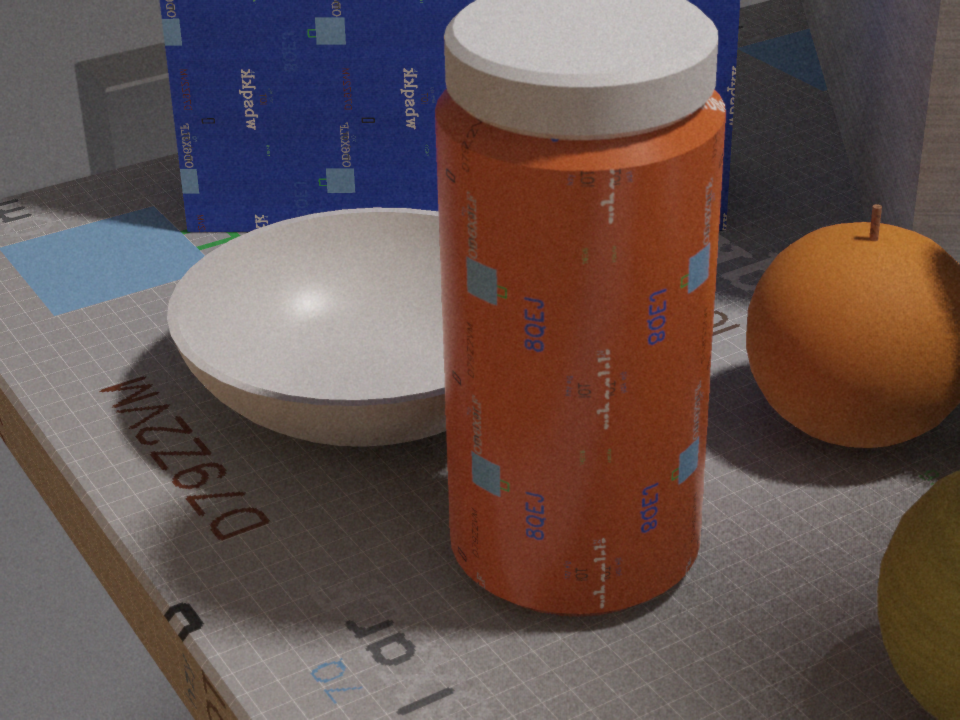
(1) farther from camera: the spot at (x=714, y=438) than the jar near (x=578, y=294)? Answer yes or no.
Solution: yes
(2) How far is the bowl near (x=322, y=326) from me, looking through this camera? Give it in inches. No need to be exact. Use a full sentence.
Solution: The bowl near (x=322, y=326) has a depth from the camera of 22 inches.
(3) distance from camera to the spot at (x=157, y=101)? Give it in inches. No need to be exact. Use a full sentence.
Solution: From the viewpoint of this photo, the spot at (x=157, y=101) is 84 inches away.
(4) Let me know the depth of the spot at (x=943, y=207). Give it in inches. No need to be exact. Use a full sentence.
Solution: The camera is separated from the spot at (x=943, y=207) by 21 inches.
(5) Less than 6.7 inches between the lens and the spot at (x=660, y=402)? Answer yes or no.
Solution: no
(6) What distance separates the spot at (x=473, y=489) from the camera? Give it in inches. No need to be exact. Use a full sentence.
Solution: In this image, the depth of the spot at (x=473, y=489) is roughly 17 inches.
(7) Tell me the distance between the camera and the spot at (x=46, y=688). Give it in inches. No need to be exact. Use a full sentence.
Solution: In this image, the depth of the spot at (x=46, y=688) is roughly 70 inches.
